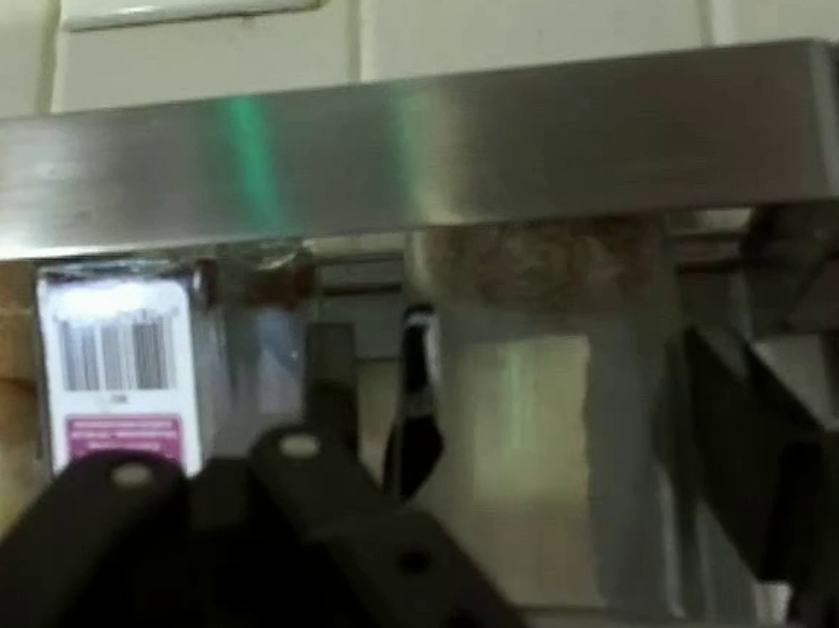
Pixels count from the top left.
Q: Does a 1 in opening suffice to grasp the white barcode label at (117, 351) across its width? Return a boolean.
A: true
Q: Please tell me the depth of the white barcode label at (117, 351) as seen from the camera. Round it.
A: 7 in
